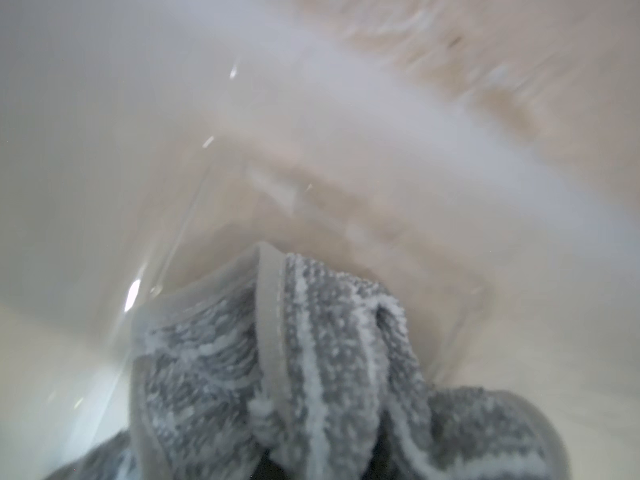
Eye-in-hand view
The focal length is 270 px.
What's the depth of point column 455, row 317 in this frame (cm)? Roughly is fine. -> 9 centimeters.
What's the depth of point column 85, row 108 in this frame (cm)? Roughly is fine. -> 8 centimeters.
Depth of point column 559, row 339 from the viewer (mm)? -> 93 millimeters.
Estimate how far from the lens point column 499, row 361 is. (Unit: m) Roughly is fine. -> 0.09 meters.
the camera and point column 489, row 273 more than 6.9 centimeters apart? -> Yes.
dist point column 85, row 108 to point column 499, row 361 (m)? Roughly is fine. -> 0.16 meters.
